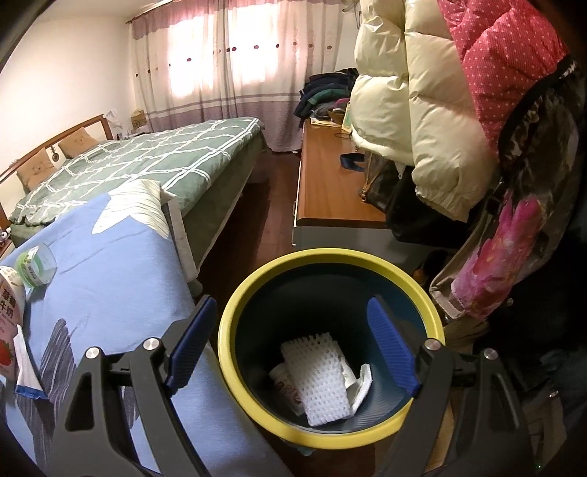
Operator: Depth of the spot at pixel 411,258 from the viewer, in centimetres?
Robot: Roughly 61.9 centimetres.
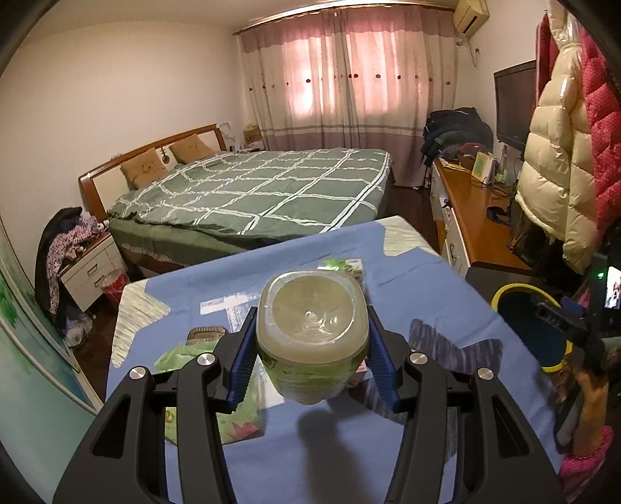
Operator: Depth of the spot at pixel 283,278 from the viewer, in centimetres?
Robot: Roughly 11.0 centimetres.
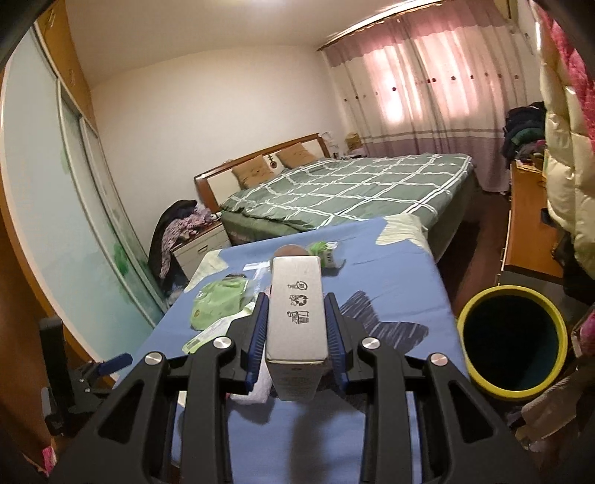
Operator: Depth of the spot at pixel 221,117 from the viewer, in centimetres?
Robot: Roughly 237.9 centimetres.
